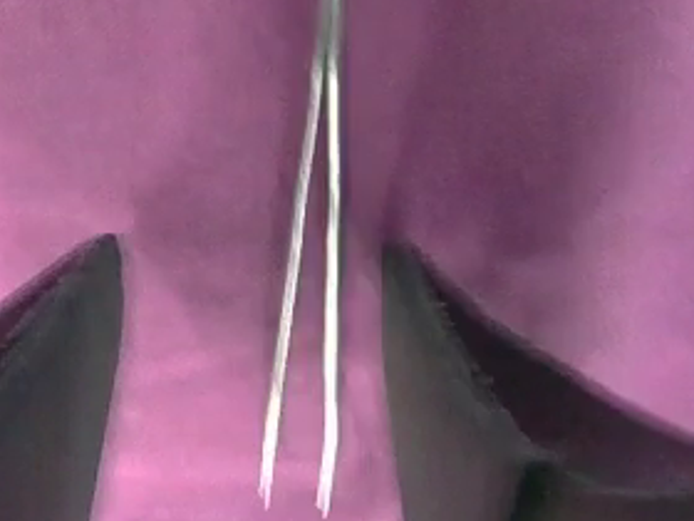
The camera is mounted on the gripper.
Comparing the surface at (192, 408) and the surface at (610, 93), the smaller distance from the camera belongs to the surface at (610, 93).
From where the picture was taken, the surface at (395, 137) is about 0.14 m away.
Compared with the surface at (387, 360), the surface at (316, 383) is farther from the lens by 0.04 m.
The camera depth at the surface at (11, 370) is 0.09 m.
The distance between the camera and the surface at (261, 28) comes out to 0.13 m.
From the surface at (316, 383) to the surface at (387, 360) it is 0.04 m.
